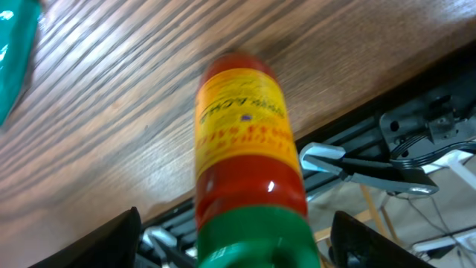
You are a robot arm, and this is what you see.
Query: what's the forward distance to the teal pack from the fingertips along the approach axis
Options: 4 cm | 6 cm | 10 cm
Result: 10 cm
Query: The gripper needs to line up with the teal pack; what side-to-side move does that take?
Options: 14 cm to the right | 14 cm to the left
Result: 14 cm to the left
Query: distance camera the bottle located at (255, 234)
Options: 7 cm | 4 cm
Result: 7 cm
